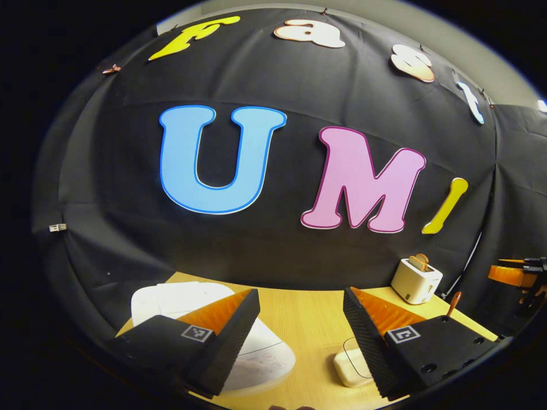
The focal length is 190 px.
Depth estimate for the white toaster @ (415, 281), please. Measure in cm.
44.6 centimetres
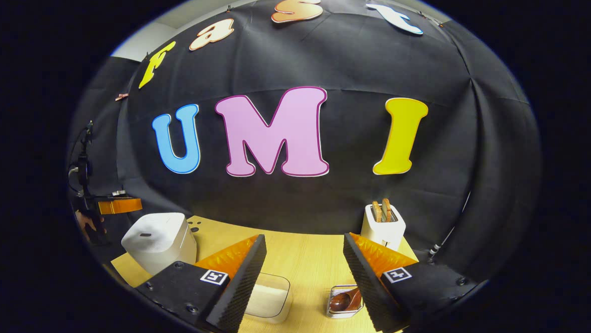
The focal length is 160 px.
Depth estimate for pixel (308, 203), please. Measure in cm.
56.7 centimetres
